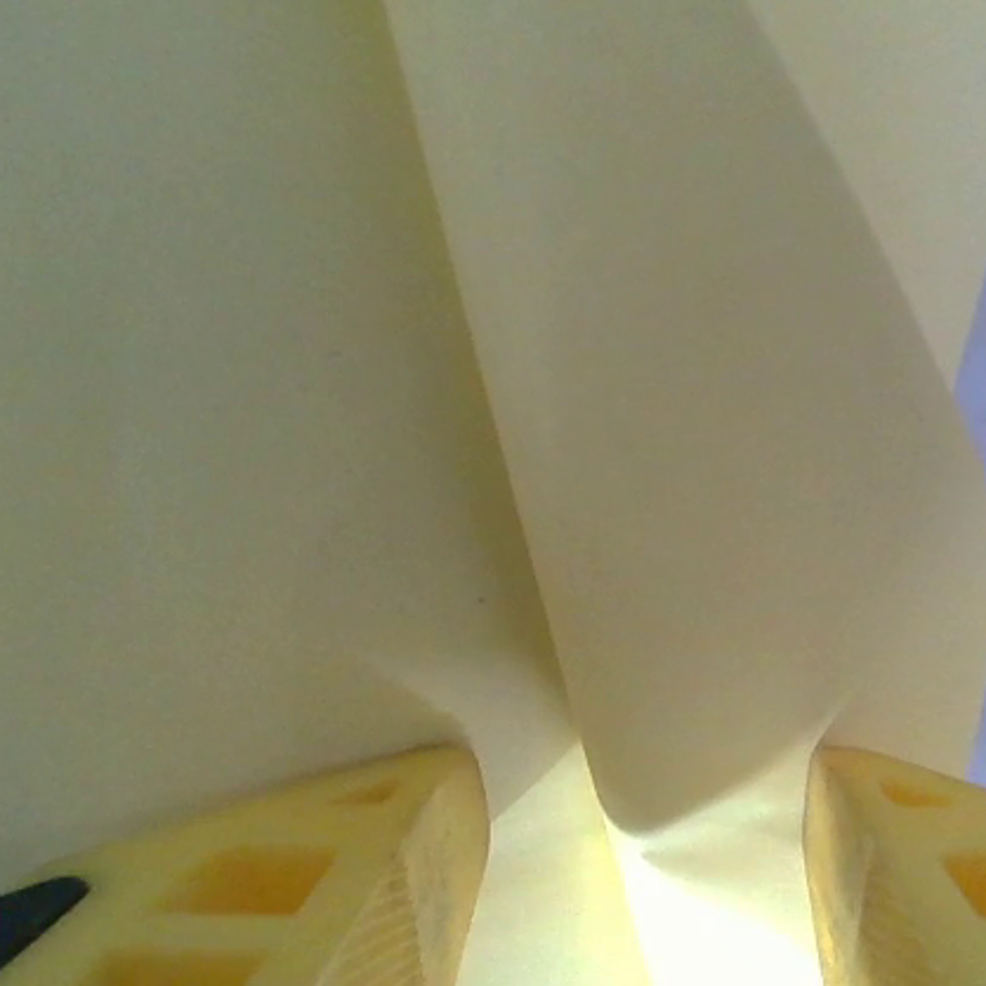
depth reading for the paper at (258, 555) ... 2.9 inches
hand-cam up/down offset from the tool axis to the paper at (258, 555) ... 1.3 inches up
the paper at (258, 555) left-right relation to gripper ... left
